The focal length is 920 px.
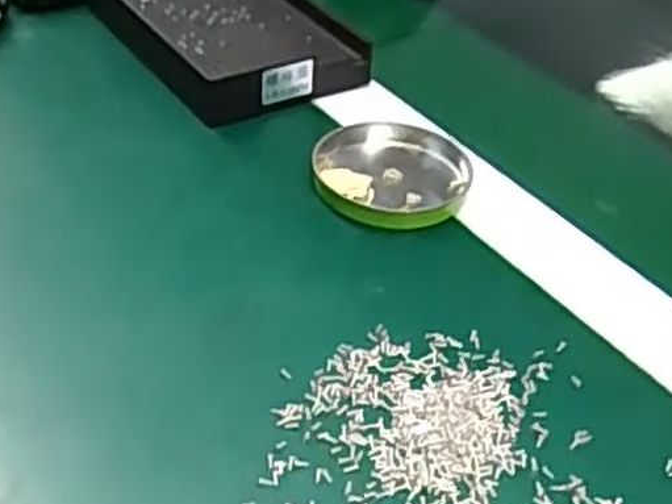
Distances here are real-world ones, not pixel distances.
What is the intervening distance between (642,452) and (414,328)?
85mm

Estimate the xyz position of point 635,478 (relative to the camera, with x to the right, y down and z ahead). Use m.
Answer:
(0.092, 0.069, 0.277)

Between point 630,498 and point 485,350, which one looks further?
point 485,350

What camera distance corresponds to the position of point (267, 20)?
0.466m

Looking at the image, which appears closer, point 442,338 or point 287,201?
point 442,338

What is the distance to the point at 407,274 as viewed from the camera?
349 mm

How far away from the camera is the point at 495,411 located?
0.292 metres

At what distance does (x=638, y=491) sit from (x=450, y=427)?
0.059 meters

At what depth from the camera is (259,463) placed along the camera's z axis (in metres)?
0.270

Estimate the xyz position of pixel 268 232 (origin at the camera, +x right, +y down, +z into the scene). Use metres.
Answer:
(-0.026, -0.008, 0.359)

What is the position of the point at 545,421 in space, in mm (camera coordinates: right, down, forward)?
(68, 55, 293)

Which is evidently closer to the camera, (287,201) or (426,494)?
(426,494)

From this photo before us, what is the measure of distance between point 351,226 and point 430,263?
0.117 feet

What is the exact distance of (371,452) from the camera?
277mm

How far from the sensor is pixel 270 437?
0.278m

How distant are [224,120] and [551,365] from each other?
0.194 meters

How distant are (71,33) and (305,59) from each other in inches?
4.94

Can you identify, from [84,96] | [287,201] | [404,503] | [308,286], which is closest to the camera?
[404,503]

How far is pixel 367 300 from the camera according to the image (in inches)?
13.03

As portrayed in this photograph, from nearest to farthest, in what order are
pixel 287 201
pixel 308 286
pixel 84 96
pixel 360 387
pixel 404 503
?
pixel 404 503 → pixel 360 387 → pixel 308 286 → pixel 287 201 → pixel 84 96

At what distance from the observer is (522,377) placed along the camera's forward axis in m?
0.306

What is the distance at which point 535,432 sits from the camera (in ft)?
0.946

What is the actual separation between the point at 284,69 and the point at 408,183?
84mm
